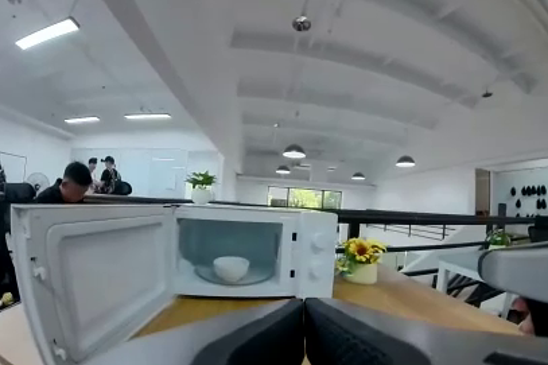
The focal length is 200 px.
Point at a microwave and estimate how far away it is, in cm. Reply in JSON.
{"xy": [261, 256], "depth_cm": 74.0}
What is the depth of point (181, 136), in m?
4.75
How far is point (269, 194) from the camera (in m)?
6.68
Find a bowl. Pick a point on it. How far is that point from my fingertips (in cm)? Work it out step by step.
Where the fingertips would meet: at (314, 296), depth ≈ 11.0 cm
Bowl: at (232, 267), depth ≈ 52.3 cm
Forward = object depth − fingertip depth = 52.3 − 11.0 = 41.3 cm
Right of the fingertips ≈ -19.3 cm
Down from the fingertips ≈ 12.0 cm
Straight-line distance = √(forward² + right² + down²) = √(41.3² + (-19.3)² + 12.0²) = 47.1 cm
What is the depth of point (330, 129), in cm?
558.2
